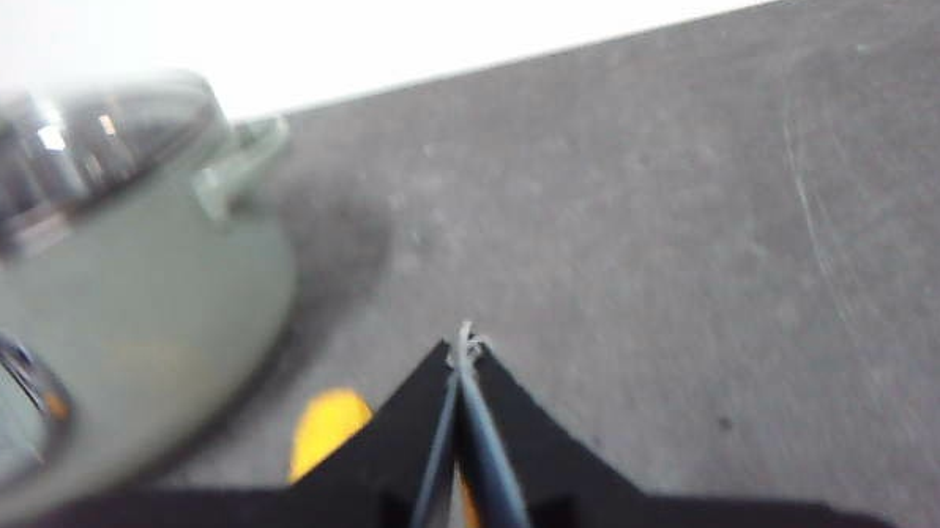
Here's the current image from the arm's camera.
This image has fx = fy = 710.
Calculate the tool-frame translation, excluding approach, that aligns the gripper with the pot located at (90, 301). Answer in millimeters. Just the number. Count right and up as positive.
[-156, -67]

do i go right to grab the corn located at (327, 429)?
no

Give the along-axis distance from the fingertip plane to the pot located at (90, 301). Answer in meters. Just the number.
0.160

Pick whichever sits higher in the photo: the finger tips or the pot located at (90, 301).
the pot located at (90, 301)

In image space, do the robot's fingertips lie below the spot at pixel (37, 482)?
no

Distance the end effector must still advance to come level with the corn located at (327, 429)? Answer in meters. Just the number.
0.148

